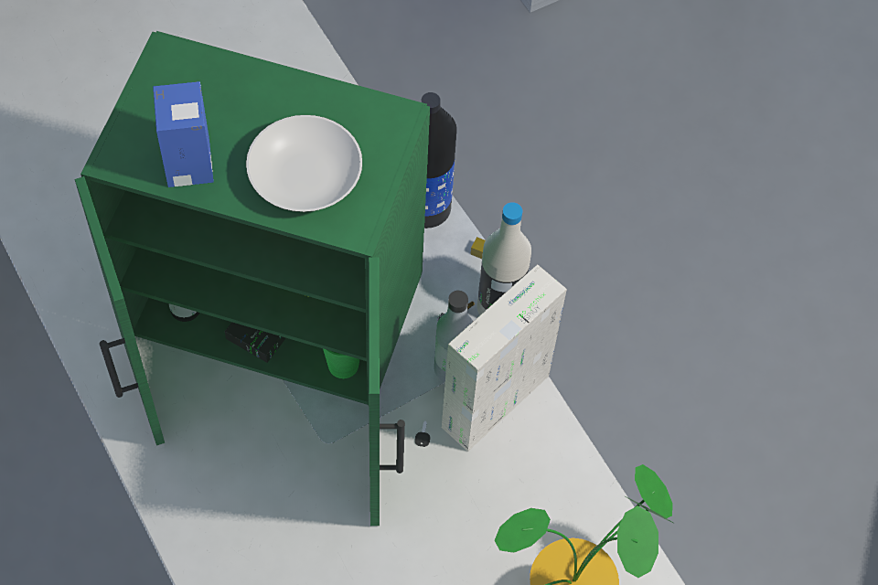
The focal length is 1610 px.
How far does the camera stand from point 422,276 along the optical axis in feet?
8.928

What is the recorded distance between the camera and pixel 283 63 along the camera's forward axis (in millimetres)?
2932

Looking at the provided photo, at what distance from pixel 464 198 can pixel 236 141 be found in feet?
4.442

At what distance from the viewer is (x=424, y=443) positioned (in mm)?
2569

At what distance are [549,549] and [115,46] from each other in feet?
4.112

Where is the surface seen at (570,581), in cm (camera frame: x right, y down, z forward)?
(19.0, 41.8, 233.2)

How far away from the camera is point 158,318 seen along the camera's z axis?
265.4 centimetres

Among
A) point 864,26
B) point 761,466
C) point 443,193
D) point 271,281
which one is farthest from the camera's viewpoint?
point 864,26

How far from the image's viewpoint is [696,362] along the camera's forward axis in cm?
340.0

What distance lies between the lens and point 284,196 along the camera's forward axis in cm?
222.0

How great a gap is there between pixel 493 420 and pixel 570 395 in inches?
32.17

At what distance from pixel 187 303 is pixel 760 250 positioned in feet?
4.978

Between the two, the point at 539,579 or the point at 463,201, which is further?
the point at 463,201

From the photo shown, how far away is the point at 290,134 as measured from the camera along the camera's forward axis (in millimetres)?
2260

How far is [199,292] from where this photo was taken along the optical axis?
2.504 metres

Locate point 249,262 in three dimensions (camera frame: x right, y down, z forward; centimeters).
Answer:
(-27.7, -4.3, 235.3)

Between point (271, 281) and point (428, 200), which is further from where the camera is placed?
point (428, 200)
